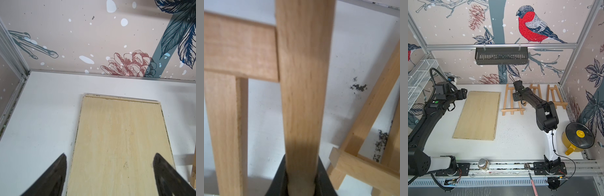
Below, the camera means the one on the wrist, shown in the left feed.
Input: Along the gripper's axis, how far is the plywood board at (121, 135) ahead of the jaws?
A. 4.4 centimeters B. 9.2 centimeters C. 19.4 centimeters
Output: C.
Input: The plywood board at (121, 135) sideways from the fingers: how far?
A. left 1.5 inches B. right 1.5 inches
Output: B.
